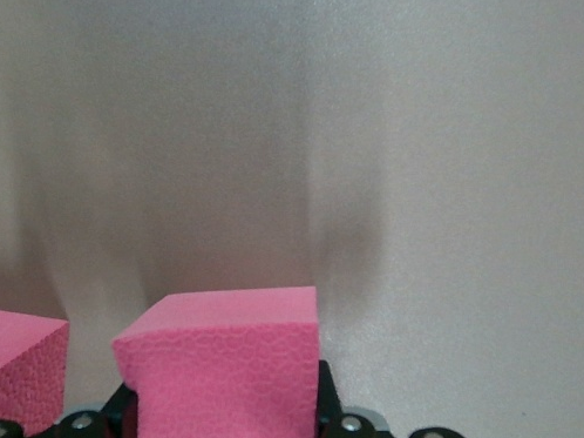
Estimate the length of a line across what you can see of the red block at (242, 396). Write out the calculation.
Physical size ≈ 4.9 cm
Edges: (139, 402), (317, 393)
Apparent size = √((317 - 139)² + (402 - 393)²) = 178 px
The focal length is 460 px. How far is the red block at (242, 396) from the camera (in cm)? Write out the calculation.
Distance from the camera = focal length · physical size / apparent size = 460 · 4.9 / 178 = 12.7 cm
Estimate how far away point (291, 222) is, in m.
0.179
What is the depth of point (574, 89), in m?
0.169
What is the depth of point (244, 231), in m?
0.180
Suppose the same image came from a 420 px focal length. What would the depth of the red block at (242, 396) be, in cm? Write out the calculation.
Distance from the camera = focal length · physical size / apparent size = 420 · 4.9 / 178 = 11.6 cm
